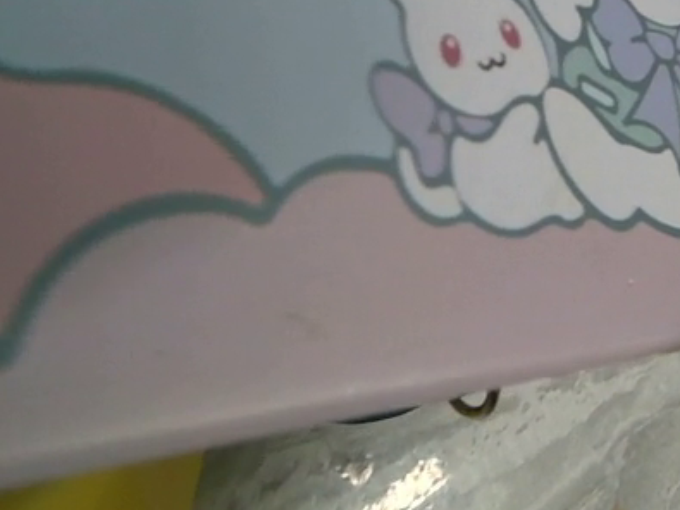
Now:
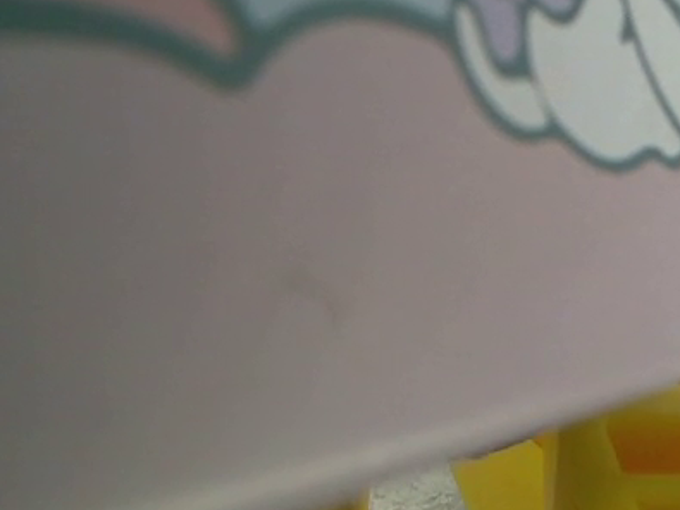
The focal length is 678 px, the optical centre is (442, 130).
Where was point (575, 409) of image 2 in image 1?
moved
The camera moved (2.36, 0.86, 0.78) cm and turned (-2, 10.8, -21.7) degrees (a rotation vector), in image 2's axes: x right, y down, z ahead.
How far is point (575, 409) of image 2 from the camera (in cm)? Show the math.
Match in image 1: it moved, so can't triangulate
Depth by eye ≈ 5.9 cm
